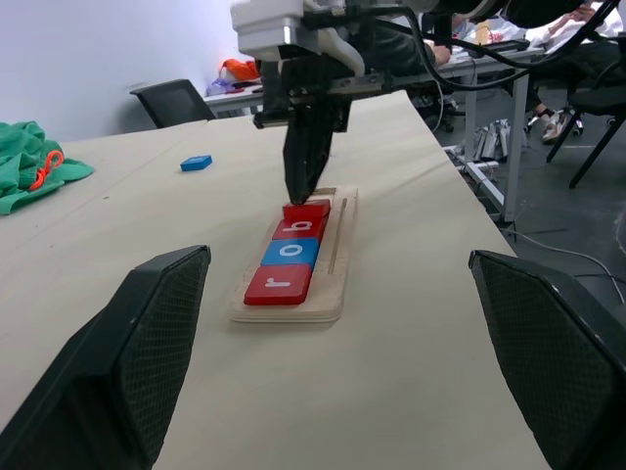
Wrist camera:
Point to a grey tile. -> no grey tile visible
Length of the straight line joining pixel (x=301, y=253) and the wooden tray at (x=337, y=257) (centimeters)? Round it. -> 2
